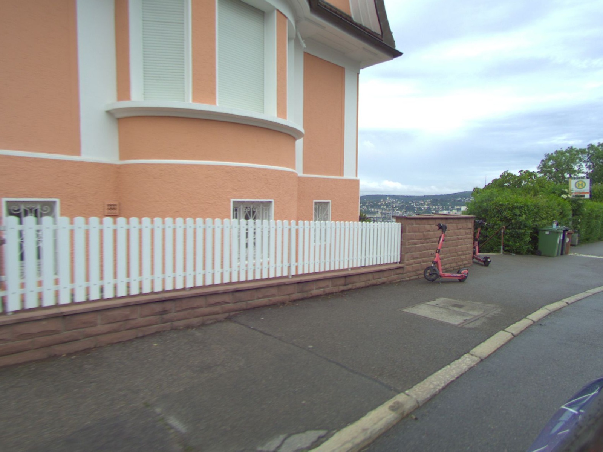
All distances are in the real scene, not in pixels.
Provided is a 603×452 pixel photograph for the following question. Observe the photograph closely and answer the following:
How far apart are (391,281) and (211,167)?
13.9ft

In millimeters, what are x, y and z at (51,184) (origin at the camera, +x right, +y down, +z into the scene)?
(-3380, -541, 4804)

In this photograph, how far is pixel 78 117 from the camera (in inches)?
199

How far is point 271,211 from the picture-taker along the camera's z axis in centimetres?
661

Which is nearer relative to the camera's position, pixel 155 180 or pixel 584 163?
pixel 155 180

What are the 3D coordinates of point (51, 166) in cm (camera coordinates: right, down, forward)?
(-338, -77, 480)

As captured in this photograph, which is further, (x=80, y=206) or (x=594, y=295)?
(x=594, y=295)

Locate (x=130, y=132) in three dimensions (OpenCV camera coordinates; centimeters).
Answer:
(-254, -134, 537)

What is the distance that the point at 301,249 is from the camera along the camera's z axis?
5.83m

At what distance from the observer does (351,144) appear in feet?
32.2

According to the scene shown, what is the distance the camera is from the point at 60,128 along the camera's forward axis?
4908 millimetres

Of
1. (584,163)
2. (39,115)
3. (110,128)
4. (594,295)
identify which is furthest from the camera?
(584,163)

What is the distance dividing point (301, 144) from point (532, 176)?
6368 cm

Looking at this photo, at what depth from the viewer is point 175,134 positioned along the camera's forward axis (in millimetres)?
5426

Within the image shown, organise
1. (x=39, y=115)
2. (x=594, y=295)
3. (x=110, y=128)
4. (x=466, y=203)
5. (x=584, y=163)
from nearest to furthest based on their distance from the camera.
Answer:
(x=39, y=115) → (x=110, y=128) → (x=594, y=295) → (x=466, y=203) → (x=584, y=163)

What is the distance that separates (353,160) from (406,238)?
2.80 metres

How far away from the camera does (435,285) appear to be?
783 cm

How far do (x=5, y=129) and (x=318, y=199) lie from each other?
20.3 feet

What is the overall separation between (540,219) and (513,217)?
1140 mm

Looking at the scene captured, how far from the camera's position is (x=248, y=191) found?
610cm

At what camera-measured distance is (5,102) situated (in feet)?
14.6

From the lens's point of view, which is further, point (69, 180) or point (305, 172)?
point (305, 172)

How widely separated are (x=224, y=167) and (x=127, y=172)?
1447 mm
